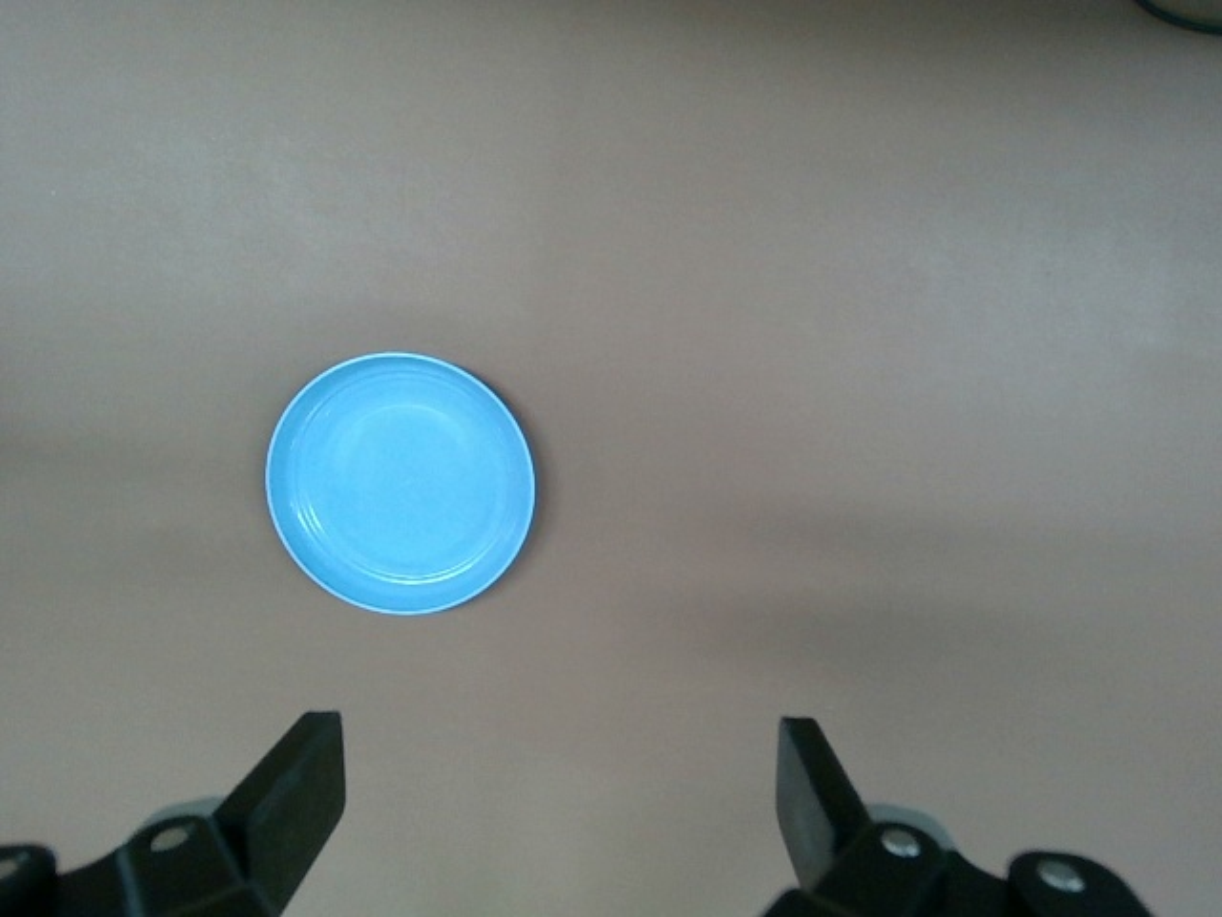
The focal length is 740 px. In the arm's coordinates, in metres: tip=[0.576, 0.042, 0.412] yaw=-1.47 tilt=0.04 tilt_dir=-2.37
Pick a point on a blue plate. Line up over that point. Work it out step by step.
Blue plate: pixel (401, 472)
Spot straight below the gripper: (583, 460)
Gap right in the image ~ -0.139 m
Gap up in the image ~ -0.007 m
Image right, in the arm's axes = (cos(yaw), sin(yaw)) = (cos(-1.47), sin(-1.47)) = (0.101, -0.995)
Image up, in the arm's axes = (-sin(yaw), cos(yaw)) = (0.995, 0.101)
Move = gap right * image right + gap up * image up = -0.139 * (0.101, -0.995) + (-0.007) * (0.995, 0.101) = (-0.021, 0.138) m
Target = tip + move = (0.576, 0.042) + (-0.021, 0.138) = (0.555, 0.180) m
Distance to move = sqrt((-0.021)**2 + 0.138**2) = 0.140 m
Lined up already (within 0.02 m)? 0.140 >= 0.02, so no
